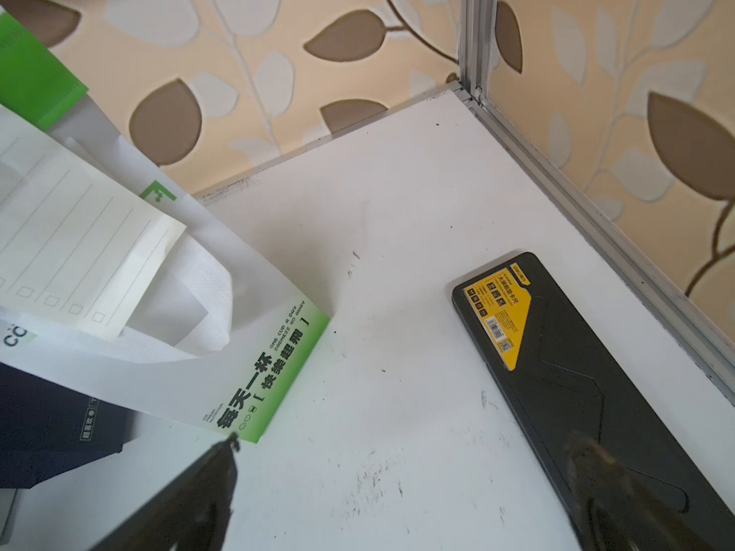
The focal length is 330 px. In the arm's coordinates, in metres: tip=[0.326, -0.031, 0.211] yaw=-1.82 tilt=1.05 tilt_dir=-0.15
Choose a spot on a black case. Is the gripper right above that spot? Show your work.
Black case: pixel (568, 390)
Going straight down, the gripper lands at: (440, 491)
Error right in the picture ≈ 0.104 m
Error up in the picture ≈ 0.062 m
Picture right, in the arm's axes = (cos(yaw), sin(yaw)) = (cos(-1.82), sin(-1.82)) = (-0.247, -0.969)
Picture up, in the arm's axes = (-sin(yaw), cos(yaw)) = (0.969, -0.247)
Move = error right × picture right + error up × picture up = 0.104 × (-0.247, -0.969) + 0.062 × (0.969, -0.247) = (0.034, -0.116) m
Goal = tip + move = (0.326, -0.031) + (0.034, -0.116) = (0.360, -0.147) m
Length of the move = √(0.034² + (-0.116)²) = 0.121 m
Lined up (within 0.02 m)? 0.121 ≥ 0.02, so no
